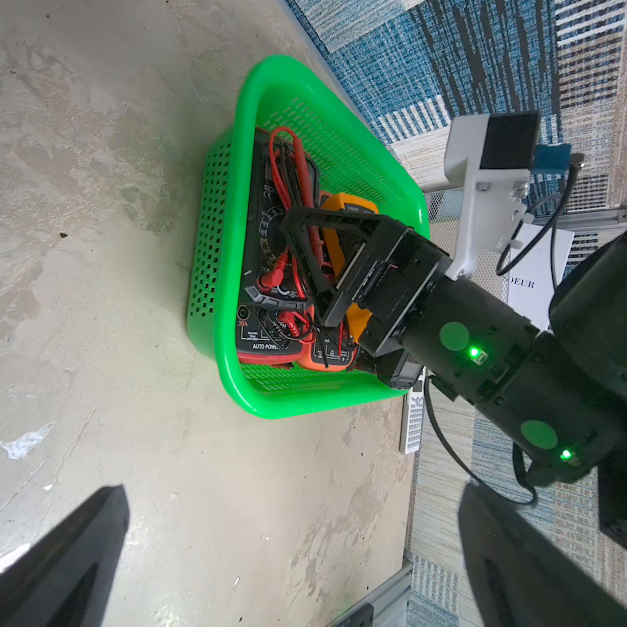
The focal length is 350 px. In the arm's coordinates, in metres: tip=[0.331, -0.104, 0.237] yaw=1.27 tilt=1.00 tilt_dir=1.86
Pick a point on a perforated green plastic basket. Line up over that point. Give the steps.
Perforated green plastic basket: at (282, 96)
Going straight down, the gripper lands at: (29, 391)
Offset right in the image ≈ 0.146 m
Offset up in the image ≈ 0.214 m
Image right, in the arm's axes = (cos(yaw), sin(yaw)) = (cos(1.27), sin(1.27)) = (0.296, 0.955)
Image up, in the arm's axes = (-sin(yaw), cos(yaw)) = (-0.955, 0.296)
Move = offset right × image right + offset up × image up = 0.146 × (0.296, 0.955) + 0.214 × (-0.955, 0.296) = (-0.161, 0.203) m
Goal = tip + move = (0.331, -0.104) + (-0.161, 0.203) = (0.170, 0.099) m
Length of the move = √((-0.161)² + 0.203²) = 0.259 m
Lined up to begin with (within 0.02 m)? 0.259 ≥ 0.02, so no
